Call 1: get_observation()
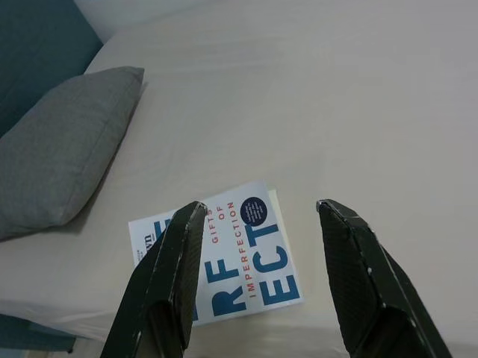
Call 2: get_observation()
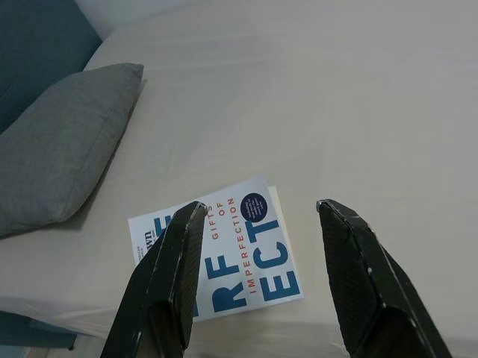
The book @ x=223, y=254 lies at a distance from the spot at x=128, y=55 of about 67.3 cm.
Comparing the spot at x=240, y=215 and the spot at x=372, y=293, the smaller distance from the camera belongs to the spot at x=372, y=293.
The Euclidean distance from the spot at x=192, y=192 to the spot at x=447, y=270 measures 33.6 cm.
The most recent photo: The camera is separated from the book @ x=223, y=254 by 36.2 cm.
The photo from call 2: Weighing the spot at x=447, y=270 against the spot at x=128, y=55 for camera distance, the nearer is the spot at x=447, y=270.
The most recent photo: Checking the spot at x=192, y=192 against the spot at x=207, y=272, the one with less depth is the spot at x=207, y=272.
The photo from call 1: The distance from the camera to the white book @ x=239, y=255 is 35.7 cm.
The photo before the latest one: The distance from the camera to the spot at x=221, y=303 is 34.8 cm.
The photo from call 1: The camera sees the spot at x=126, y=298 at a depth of 6.7 cm.
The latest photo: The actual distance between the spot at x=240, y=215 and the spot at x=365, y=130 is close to 22.9 cm.
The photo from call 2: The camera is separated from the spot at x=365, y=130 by 43.9 cm.
